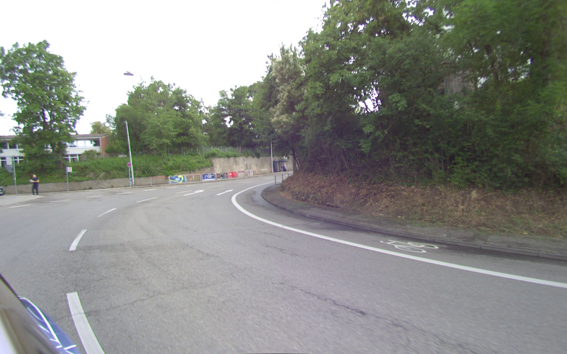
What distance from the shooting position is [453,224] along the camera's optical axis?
27.4 ft

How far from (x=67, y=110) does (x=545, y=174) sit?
48131 millimetres

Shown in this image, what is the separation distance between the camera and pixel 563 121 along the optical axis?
828cm

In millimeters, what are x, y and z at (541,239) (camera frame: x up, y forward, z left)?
(-1392, 6656, -5918)

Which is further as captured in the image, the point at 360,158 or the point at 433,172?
the point at 360,158

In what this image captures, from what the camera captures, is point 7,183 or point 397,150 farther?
point 7,183

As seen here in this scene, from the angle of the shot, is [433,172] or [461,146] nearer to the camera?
[461,146]

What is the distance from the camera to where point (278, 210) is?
42.2 ft

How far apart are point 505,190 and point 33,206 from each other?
19436 millimetres

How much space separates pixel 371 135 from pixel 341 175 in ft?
10.0

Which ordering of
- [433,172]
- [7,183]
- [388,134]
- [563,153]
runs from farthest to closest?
[7,183]
[388,134]
[433,172]
[563,153]

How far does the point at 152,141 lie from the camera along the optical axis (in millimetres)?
44312

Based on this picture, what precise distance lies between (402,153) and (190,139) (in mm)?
39047

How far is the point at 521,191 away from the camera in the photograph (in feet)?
28.0

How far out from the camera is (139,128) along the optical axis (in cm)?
4498

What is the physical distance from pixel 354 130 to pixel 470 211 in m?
6.50

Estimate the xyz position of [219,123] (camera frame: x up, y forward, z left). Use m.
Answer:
(9.29, 53.19, 10.74)

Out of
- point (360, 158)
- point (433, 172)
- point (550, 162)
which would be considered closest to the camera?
point (550, 162)

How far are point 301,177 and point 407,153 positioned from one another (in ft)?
26.1

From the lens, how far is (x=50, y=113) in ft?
127

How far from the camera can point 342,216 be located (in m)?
10.3

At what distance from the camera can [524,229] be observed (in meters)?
7.38

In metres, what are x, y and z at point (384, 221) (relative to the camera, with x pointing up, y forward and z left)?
(-1.38, 9.16, -3.29)
